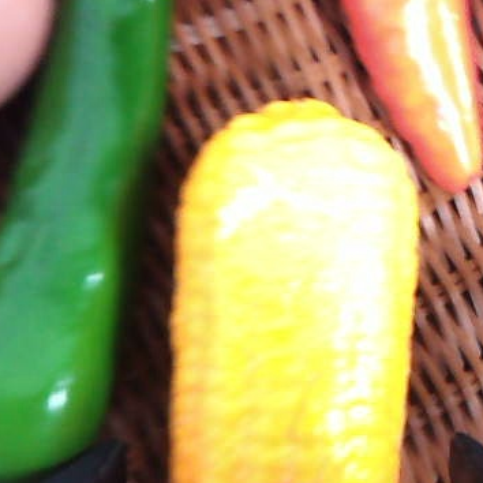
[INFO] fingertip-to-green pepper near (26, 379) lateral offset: left: 5cm
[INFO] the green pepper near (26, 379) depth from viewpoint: 12cm
